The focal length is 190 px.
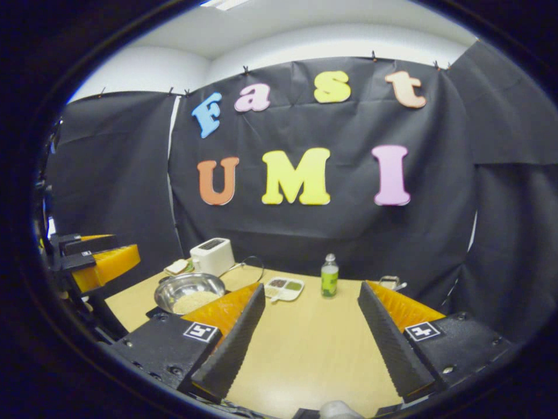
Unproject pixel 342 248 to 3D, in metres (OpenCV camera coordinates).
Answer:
(0.310, 0.217, 0.865)

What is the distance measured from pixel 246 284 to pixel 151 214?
793 mm

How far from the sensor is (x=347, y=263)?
34.00 inches

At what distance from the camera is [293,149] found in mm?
906

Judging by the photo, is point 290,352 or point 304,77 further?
point 304,77

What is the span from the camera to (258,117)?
3.024 ft

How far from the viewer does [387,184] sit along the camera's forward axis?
2.397 ft

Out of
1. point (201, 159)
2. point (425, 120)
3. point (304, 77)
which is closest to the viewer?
point (425, 120)

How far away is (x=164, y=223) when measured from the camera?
3.690 ft

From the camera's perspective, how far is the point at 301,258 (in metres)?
0.962

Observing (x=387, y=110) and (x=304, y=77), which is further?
(x=304, y=77)

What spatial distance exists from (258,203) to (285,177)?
8.65 inches

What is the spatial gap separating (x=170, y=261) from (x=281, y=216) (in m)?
0.909

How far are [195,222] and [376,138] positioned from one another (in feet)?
3.947

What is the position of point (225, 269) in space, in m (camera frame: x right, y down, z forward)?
(-0.293, 0.355, 0.924)

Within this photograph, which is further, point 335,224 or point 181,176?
point 181,176

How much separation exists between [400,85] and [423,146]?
1.344ft

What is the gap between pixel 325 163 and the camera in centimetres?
85.5

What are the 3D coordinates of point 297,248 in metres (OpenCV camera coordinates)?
(0.093, 0.234, 0.960)

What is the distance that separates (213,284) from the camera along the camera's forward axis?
643 mm

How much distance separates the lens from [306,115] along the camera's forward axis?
33.74 inches

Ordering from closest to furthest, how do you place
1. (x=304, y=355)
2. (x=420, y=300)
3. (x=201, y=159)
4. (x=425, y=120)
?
(x=304, y=355)
(x=425, y=120)
(x=420, y=300)
(x=201, y=159)

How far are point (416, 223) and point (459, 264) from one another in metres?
0.388
